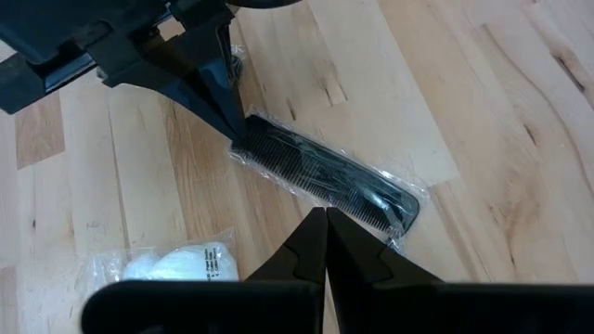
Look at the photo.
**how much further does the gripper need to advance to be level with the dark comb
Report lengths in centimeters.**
~8.4 cm.

